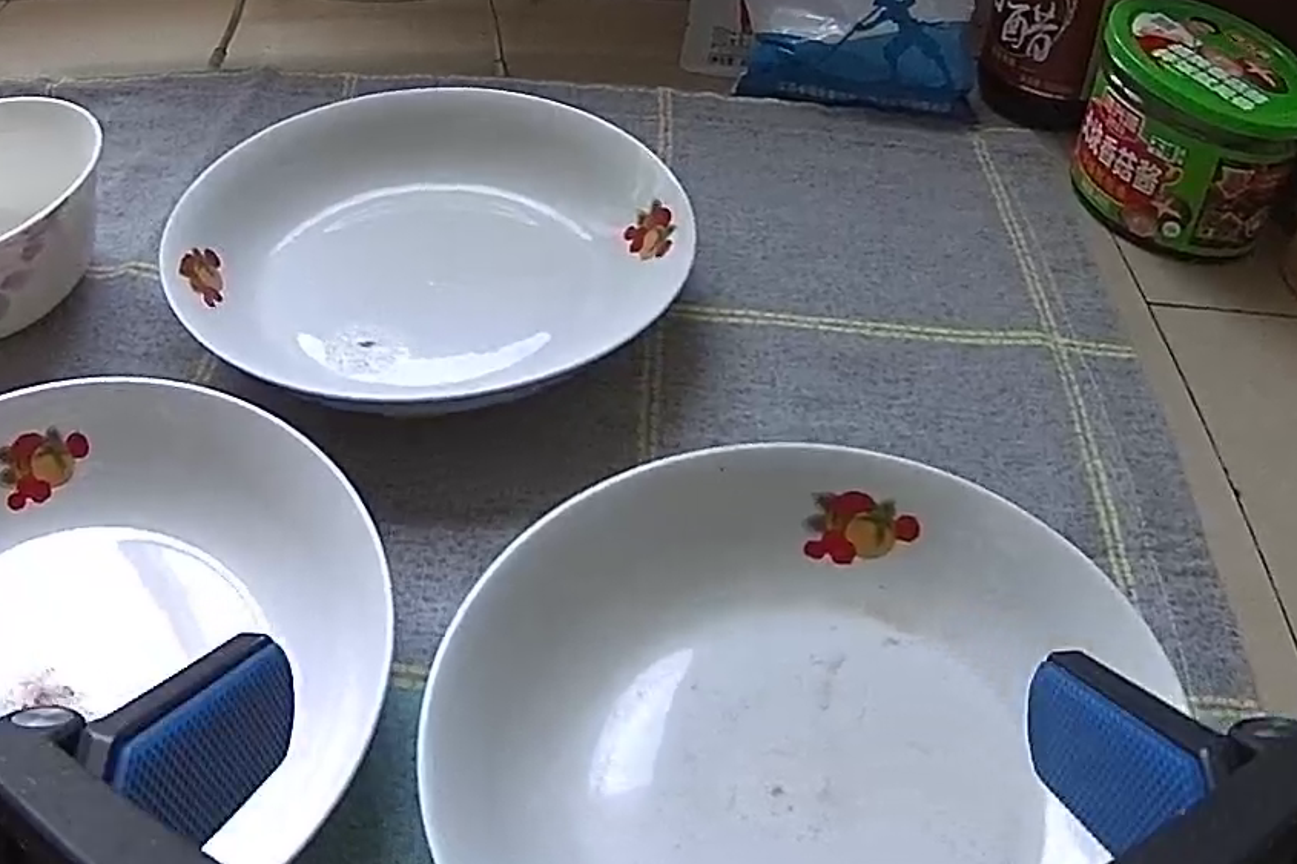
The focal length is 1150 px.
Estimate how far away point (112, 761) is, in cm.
9.2
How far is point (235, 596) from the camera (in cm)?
28.9
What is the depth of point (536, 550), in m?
0.280
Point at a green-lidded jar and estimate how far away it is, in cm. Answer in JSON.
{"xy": [1202, 108], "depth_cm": 41.0}
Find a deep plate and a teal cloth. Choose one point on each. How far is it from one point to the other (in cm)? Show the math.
Deep plate: pixel (392, 246), depth ≈ 40.9 cm
Teal cloth: pixel (895, 281), depth ≈ 42.6 cm
Gap in the image plane ≈ 18.7 cm
Depth gap = 42.6 - 40.9 = 1.7 cm
Straight-line distance = √(gap in the image plane² + depth gap²) = √(18.7² + 1.7²) = 18.8 cm
